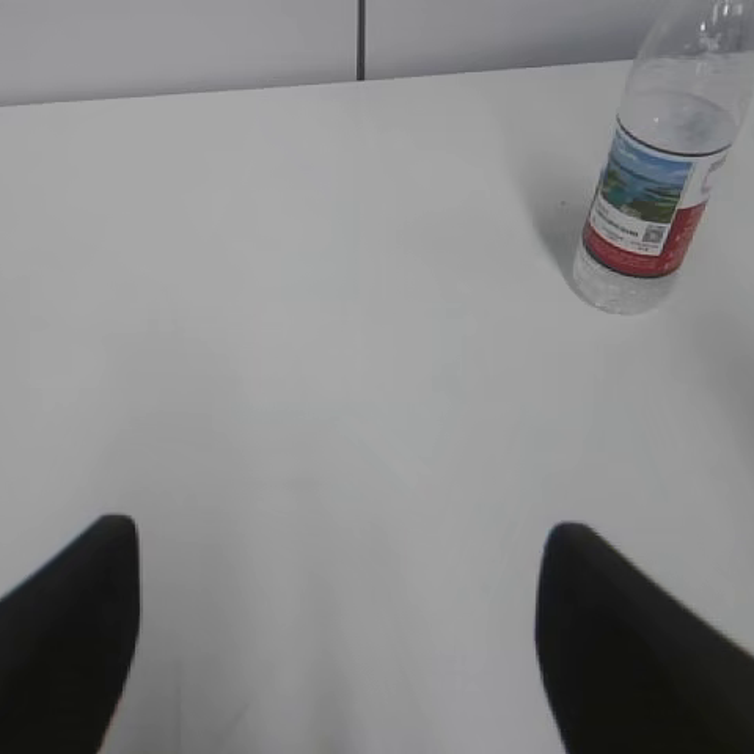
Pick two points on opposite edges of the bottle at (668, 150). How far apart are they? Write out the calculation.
Real span ≈ 5.7 cm
Opposite edges: (617, 133), (719, 167)
Span in the image = sqrt((719 - 617)^2 + (167 - 133)^2) = 108 px
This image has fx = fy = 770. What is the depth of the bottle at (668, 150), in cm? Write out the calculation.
Depth = focal length * real span / span in the image = 770 * 5.7 / 108 = 40.6 cm
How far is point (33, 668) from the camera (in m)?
0.08
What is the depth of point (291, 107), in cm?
69.7
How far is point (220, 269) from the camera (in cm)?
54.8
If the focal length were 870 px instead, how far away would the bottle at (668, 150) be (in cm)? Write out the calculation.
Depth = focal length * real span / span in the image = 870 * 5.7 / 108 = 45.9 cm
